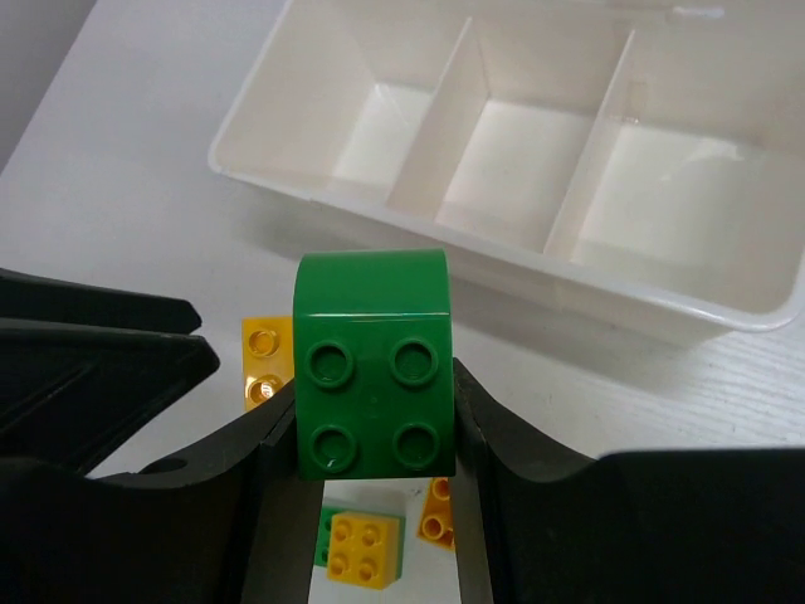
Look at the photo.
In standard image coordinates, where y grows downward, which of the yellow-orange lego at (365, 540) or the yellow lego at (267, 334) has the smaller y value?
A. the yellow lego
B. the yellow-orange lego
A
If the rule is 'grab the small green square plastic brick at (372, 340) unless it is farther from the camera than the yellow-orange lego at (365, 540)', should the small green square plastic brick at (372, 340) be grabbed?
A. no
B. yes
B
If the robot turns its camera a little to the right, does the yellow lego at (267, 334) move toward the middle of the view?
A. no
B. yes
A
